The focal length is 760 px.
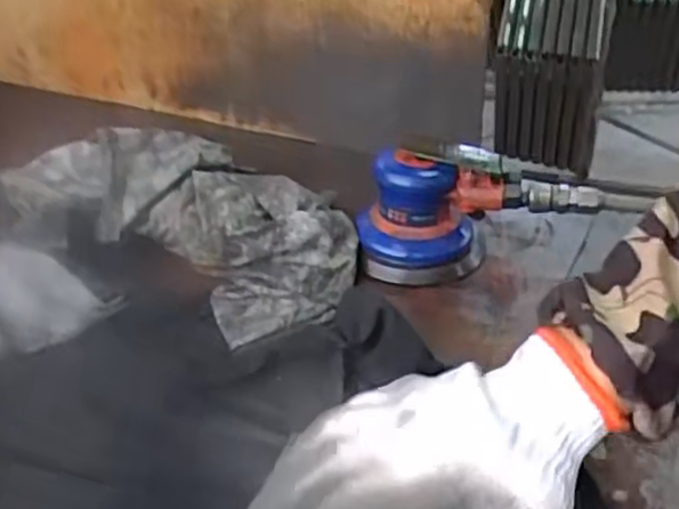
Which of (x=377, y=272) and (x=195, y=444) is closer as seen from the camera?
(x=195, y=444)

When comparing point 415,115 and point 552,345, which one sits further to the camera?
point 415,115

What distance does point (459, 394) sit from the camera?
1.248 ft

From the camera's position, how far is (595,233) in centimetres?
64.0

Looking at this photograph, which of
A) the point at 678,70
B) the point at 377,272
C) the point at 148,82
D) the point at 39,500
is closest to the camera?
the point at 39,500

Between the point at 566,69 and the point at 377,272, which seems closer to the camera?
the point at 377,272

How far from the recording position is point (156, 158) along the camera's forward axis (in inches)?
26.50

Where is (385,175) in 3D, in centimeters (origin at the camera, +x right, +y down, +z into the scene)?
(3.6, -6.2, 59.5)

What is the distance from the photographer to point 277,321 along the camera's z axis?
21.07 inches

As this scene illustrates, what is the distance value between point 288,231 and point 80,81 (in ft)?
1.615

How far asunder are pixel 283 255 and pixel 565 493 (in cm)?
29.5

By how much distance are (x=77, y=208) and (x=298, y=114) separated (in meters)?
0.311

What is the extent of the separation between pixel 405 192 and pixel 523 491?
0.292 m

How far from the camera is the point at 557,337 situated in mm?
387

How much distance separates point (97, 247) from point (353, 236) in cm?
19.8

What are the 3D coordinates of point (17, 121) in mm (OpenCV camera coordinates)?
(-402, -166, 966)

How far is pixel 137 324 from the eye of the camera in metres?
0.547

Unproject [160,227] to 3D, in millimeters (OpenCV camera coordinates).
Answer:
(-142, -21, 608)

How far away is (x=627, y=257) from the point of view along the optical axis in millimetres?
376

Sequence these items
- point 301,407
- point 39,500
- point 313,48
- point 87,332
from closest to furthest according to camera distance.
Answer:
point 39,500 → point 301,407 → point 87,332 → point 313,48

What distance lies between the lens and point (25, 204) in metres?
0.624

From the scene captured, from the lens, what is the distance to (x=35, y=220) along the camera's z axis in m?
0.614

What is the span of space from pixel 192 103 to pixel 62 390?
18.52 inches
